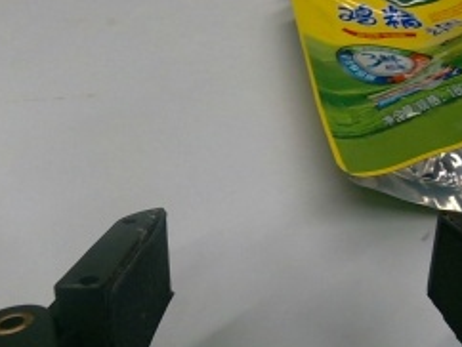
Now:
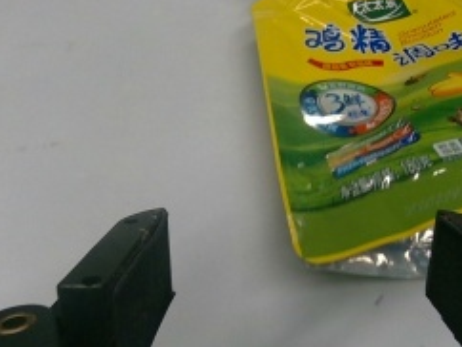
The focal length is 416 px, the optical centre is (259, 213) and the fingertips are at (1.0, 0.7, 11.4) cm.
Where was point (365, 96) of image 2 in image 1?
[401, 56]
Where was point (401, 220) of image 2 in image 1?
[451, 134]
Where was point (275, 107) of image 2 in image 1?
[314, 61]
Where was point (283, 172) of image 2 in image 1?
[323, 108]
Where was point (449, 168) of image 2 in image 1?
out of view
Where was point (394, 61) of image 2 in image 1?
[427, 33]
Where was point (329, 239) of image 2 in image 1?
[374, 158]
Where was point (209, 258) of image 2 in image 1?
[244, 194]
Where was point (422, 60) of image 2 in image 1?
[456, 28]
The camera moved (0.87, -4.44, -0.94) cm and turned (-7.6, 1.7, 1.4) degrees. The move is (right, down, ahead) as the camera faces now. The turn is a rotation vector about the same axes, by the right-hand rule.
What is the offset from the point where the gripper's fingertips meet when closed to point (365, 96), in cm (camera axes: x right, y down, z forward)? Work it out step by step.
Match in image 1: (401, 56)
Lens distortion: small
Without the rotation = (401, 56) rotated by (7.6, -1.7, -1.4) degrees = (391, -12)
Parallax in y = -12 - 96 = -108 px
Pixels from centre = -12 - 213 = -225 px
Depth = (focal length * move down - pixels from centre * move ahead) / parallax = (416 * (-4.44) - (-225) * (-0.94)) / (-108) = (-1847.04 - 211.5) / (-108) = -2058.54 / (-108) = 19.1 cm
Right of the camera = (x - centre x) * depth / focal length = (365 - 259) * 19.1 / 416 = 4.9 cm
Down from the camera = (y - centre y) * depth / focal length = (96 - 213) * 19.1 / 416 = -5.4 cm
From the fingertips = (right, down, depth) - fingertips = (4.9, -5.4, 19.1) - (1.0, 0.7, 11.4) = (3.9, -6.1, 7.7) cm
Would closing now pinch that exact spot? no
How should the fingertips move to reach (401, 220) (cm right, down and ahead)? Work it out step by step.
Match in image 1: (451, 134)
Lens distortion: small
Without the rotation = (451, 134) rotated by (7.6, -1.7, -1.4) degrees = (440, 72)
Parallax in y = 72 - 220 = -148 px
Pixels from centre = 72 - 213 = -141 px
Depth = (focal length * move down - pixels from centre * move ahead) / parallax = (416 * (-4.44) - (-141) * (-0.94)) / (-148) = (-1847.04 - 132.54) / (-148) = -1979.58 / (-148) = 13.4 cm
Right of the camera = (x - centre x) * depth / focal length = (401 - 259) * 13.4 / 416 = 4.6 cm
Down from the camera = (y - centre y) * depth / focal length = (220 - 213) * 13.4 / 416 = 0.2 cm
From the fingertips = (right, down, depth) - fingertips = (4.6, 0.2, 13.4) - (1.0, 0.7, 11.4) = (3.6, -0.5, 2.0) cm
Would closing now pinch that exact spot? no
